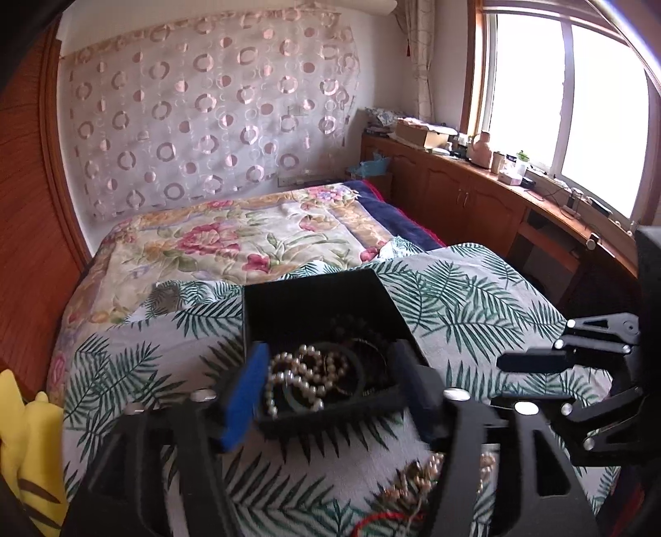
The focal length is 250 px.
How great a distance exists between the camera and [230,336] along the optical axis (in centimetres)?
24.9

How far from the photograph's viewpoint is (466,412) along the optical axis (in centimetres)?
6.4

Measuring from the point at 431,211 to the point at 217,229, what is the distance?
130.4 centimetres

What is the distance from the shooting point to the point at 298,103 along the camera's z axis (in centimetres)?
156.7

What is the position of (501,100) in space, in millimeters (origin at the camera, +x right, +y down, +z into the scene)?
(1237, -1308, 1162)

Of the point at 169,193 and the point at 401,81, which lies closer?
the point at 169,193

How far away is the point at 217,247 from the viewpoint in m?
0.88

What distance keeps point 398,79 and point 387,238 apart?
1836 millimetres

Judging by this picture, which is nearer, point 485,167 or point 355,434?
point 355,434

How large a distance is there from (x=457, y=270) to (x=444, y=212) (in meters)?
1.30

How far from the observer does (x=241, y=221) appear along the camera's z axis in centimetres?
106.0

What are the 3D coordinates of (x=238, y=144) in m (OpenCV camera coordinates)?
(-0.685, -1.016, 1.605)

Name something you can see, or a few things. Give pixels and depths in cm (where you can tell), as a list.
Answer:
- black open box (318,305): 25.0 cm
- pearl necklace (293,376)
- yellow plush (29,450)
- floral quilt (231,239): 92.7 cm
- wooden headboard (24,206)

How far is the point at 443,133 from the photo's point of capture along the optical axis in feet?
4.63

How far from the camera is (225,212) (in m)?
1.11

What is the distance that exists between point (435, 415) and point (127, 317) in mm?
752

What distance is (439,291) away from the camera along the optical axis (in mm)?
316

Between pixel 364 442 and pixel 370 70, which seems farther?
pixel 370 70
